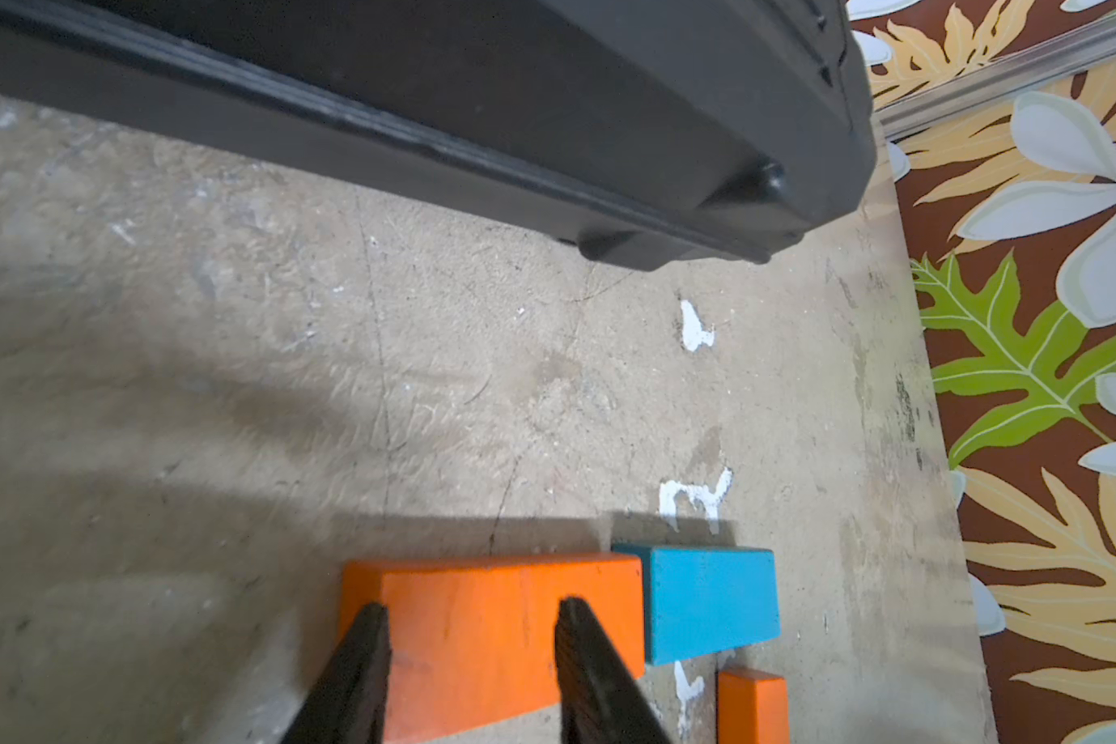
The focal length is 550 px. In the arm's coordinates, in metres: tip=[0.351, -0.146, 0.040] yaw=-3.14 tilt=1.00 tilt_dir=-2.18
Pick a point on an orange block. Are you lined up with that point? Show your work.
Orange block: at (472, 610)
Going straight down, the gripper lands at: (426, 617)
Error right in the image ≈ 0.012 m
Error up in the image ≈ 0.000 m
Image right, in the arm's axes = (cos(yaw), sin(yaw)) = (cos(-3.14), sin(-3.14)) = (-1.000, -0.002)
Image up, in the arm's axes = (-sin(yaw), cos(yaw)) = (0.002, -1.000)
Move = error right × image right + error up × image up = 0.012 × (-1.000, -0.002) + 0.000 × (0.002, -1.000) = (-0.012, 0.000) m
Target = tip + move = (0.351, -0.146) + (-0.012, 0.000) = (0.339, -0.146) m
Distance to move = √((-0.012)² + 0.000²) = 0.012 m
Lined up (within 0.02 m)? 0.012 < 0.02, so yes
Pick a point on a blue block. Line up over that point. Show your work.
Blue block: at (709, 589)
Going straight down, the gripper lands at: (426, 617)
Error right in the image ≈ 0.116 m
Error up in the image ≈ -0.006 m (measured in the arm's xy plane; from this camera angle, the point appears above the landing spot)
Image right, in the arm's axes = (cos(yaw), sin(yaw)) = (cos(-3.14), sin(-3.14)) = (-1.000, -0.002)
Image up, in the arm's axes = (-sin(yaw), cos(yaw)) = (0.002, -1.000)
Move = error right × image right + error up × image up = 0.116 × (-1.000, -0.002) + (-0.006) × (0.002, -1.000) = (-0.116, 0.006) m
Target = tip + move = (0.351, -0.146) + (-0.116, 0.006) = (0.235, -0.140) m
Distance to move = √((-0.116)² + 0.006²) = 0.116 m
Already lined up (within 0.02 m)? 0.116 ≥ 0.02, so no
